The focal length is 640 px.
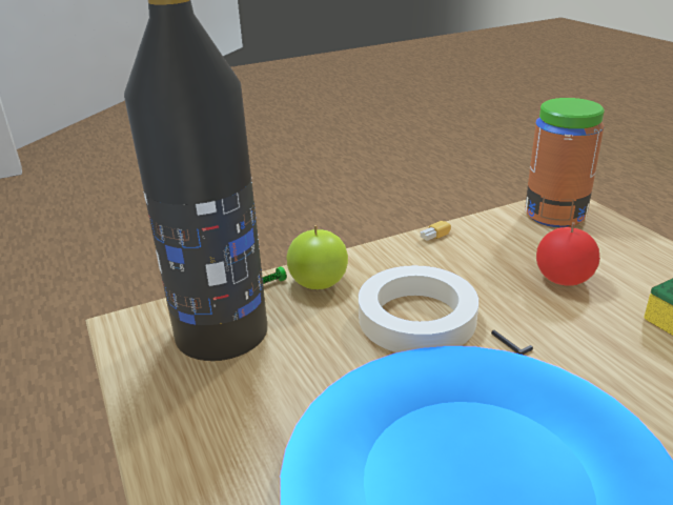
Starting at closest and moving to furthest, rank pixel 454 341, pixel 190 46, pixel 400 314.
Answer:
pixel 190 46 → pixel 454 341 → pixel 400 314

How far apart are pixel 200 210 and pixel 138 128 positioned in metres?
0.075

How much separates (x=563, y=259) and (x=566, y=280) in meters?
0.024

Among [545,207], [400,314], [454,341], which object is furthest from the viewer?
[545,207]

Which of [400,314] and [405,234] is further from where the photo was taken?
[405,234]

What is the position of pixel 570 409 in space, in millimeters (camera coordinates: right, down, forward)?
(178, 120, 486)

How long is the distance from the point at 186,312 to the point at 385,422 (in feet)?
0.627

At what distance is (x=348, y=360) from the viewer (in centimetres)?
56.0

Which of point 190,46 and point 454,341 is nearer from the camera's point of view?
point 190,46

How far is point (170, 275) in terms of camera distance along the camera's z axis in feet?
1.735

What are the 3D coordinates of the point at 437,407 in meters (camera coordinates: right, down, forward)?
(0.080, 0.122, 0.502)

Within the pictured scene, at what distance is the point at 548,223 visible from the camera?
74.9 cm

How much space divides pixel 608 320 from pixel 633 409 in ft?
0.384

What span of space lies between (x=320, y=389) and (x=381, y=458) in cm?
9.0

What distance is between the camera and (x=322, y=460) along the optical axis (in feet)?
1.480

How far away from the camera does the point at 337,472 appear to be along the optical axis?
0.443m

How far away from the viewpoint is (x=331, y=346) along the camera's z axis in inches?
22.73

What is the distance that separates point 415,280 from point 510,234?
173 millimetres

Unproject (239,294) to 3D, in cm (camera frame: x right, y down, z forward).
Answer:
(-8.3, 3.5, 54.1)

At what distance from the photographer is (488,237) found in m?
0.739

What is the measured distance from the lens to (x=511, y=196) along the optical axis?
282.3 cm

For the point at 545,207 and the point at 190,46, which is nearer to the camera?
the point at 190,46

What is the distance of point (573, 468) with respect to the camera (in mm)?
447
